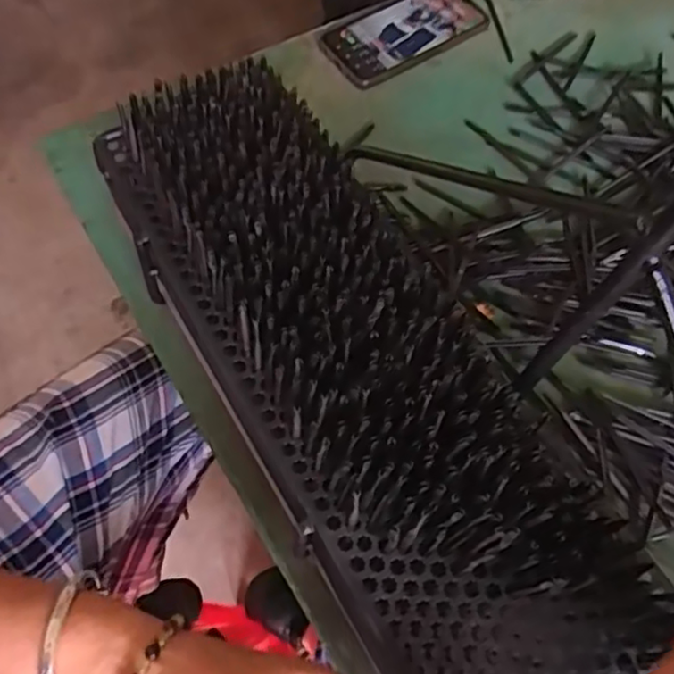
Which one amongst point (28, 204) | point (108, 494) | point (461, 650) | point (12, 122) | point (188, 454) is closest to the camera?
point (461, 650)

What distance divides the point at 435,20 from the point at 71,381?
48.5 cm

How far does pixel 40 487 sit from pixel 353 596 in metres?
0.274

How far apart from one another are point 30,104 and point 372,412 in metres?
1.440

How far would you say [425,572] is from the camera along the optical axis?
1.096ft

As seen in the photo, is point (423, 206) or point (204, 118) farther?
point (423, 206)

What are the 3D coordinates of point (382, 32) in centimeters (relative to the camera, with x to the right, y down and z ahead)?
(4.4, -29.6, 62.7)

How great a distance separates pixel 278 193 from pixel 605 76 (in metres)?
0.405

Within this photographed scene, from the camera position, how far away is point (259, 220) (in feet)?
1.239

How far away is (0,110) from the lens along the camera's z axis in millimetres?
1512

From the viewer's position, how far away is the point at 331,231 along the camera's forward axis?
37.6cm

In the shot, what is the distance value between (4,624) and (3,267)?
3.587 feet

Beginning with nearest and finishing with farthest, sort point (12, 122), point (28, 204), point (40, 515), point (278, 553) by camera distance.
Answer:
1. point (278, 553)
2. point (40, 515)
3. point (28, 204)
4. point (12, 122)

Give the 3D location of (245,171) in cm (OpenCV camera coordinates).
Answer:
(-5.5, -10.0, 39.4)

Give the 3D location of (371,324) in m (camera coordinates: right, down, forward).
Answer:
(0.019, -0.007, 0.352)

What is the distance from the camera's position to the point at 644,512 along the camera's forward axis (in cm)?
43.0

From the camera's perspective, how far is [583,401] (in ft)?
1.507

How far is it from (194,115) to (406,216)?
0.644 ft

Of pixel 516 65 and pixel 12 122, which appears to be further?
pixel 12 122

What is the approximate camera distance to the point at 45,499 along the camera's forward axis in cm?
47.2

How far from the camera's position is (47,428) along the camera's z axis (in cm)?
50.8

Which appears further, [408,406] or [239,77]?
[239,77]

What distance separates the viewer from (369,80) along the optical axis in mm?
607
